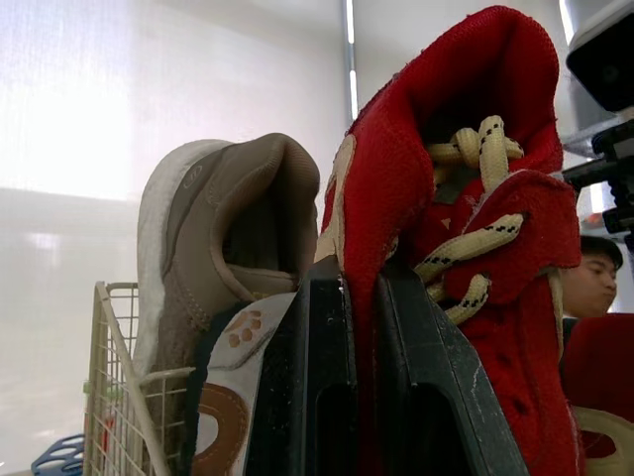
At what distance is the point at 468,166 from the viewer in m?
0.096

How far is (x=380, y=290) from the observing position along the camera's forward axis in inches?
2.97

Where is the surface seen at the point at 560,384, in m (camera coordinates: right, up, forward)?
(0.056, -0.034, 0.089)

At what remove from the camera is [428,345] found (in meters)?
0.064

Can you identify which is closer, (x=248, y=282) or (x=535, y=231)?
(x=535, y=231)

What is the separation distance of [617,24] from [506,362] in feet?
0.484

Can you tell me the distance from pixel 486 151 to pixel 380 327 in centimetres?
4.9

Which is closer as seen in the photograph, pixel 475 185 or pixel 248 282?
pixel 475 185

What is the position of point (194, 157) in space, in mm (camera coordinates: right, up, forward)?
(-66, 43, 210)

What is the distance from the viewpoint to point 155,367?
7.03 inches

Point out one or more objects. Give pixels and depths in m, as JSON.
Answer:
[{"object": "grey shoe", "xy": [229, 238], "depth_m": 0.203}, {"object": "red shoe", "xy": [476, 197], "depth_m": 0.092}]

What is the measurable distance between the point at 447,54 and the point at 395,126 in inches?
0.90

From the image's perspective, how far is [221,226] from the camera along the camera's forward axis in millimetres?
190

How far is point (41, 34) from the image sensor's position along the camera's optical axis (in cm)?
72.7

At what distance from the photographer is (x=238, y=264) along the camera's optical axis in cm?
20.5

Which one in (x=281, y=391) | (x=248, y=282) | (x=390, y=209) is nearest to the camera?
(x=281, y=391)

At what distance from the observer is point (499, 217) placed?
86mm

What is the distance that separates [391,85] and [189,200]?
0.423ft
